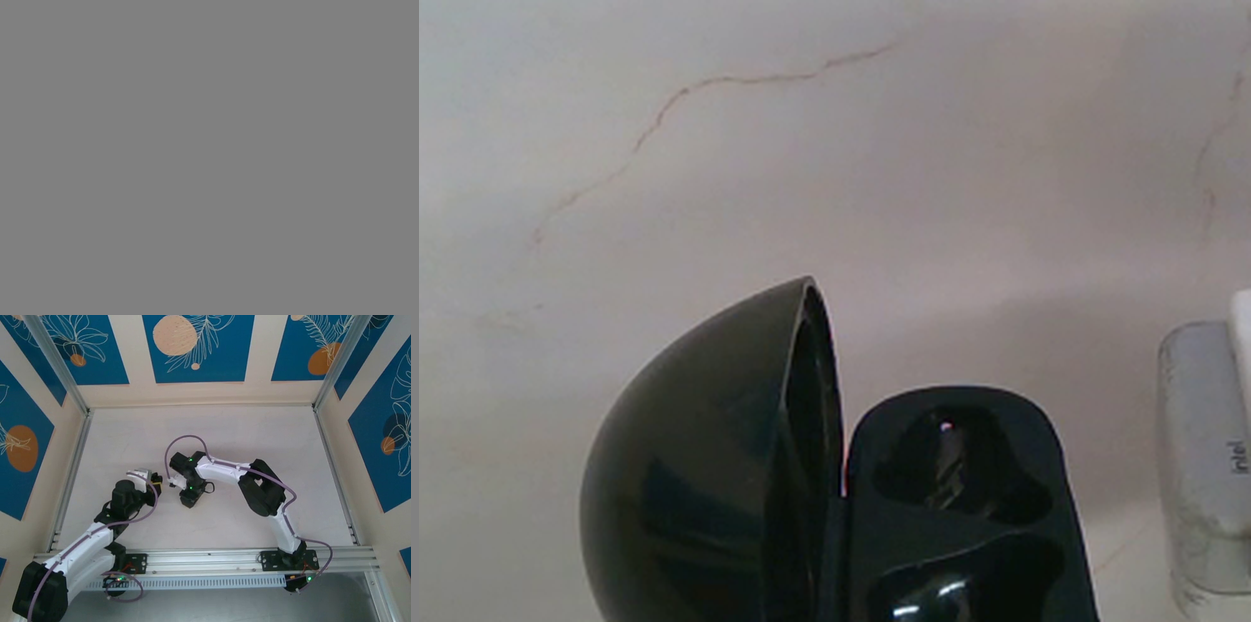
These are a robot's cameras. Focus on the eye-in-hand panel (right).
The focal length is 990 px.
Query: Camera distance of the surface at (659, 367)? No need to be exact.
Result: I'd estimate 3 inches.
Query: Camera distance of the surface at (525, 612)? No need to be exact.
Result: I'd estimate 8 inches.
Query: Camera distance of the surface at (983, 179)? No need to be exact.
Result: I'd estimate 11 inches.
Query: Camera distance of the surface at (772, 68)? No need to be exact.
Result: I'd estimate 11 inches.
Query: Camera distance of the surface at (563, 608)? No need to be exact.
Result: I'd estimate 8 inches.
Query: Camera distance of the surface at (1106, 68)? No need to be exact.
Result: I'd estimate 13 inches.
